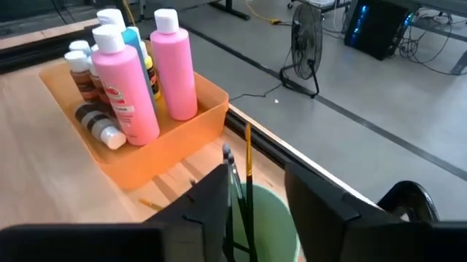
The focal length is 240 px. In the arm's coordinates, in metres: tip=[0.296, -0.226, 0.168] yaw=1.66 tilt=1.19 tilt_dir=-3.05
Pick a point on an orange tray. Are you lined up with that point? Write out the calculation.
Orange tray: pixel (175, 145)
Going straight down, the gripper lands: below the image
Gap right in the image ≈ -0.092 m
Gap up in the image ≈ 0.142 m
Image right, in the arm's axes = (cos(yaw), sin(yaw)) = (cos(1.66), sin(1.66)) = (-0.089, 0.996)
Image up, in the arm's axes = (-sin(yaw), cos(yaw)) = (-0.996, -0.089)
Move = gap right × image right + gap up × image up = -0.092 × (-0.089, 0.996) + 0.142 × (-0.996, -0.089) = (-0.133, -0.104) m
New position = tip + move = (0.296, -0.226) + (-0.133, -0.104) = (0.163, -0.330) m
Length of the move = √((-0.133)² + (-0.104)²) = 0.169 m
Lined up (within 0.02 m)? 0.169 ≥ 0.02, so no
